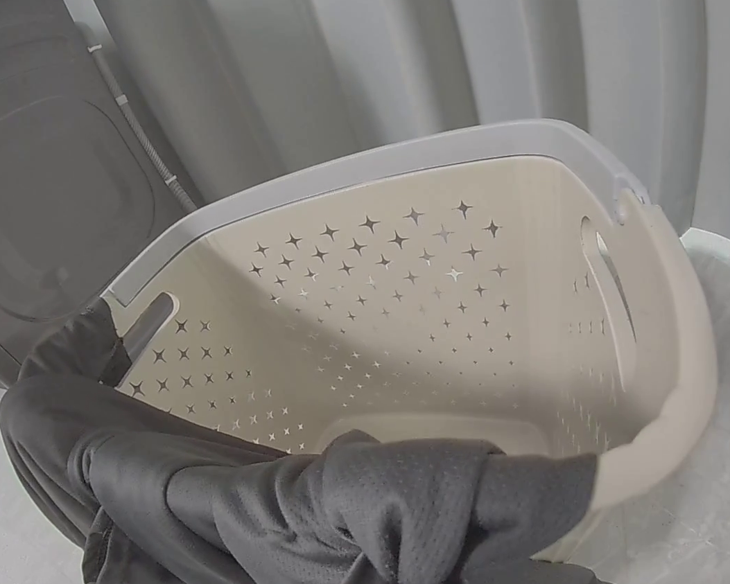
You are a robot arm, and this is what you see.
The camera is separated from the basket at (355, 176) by 11.7 inches.
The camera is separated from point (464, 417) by 17.2 inches.
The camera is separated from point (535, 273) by 11.0 inches.
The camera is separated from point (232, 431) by 15.2 inches.
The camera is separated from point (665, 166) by 18.4 inches.
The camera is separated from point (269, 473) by 4.1 inches.
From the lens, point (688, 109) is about 16.0 inches away.
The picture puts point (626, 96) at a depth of 17.7 inches.
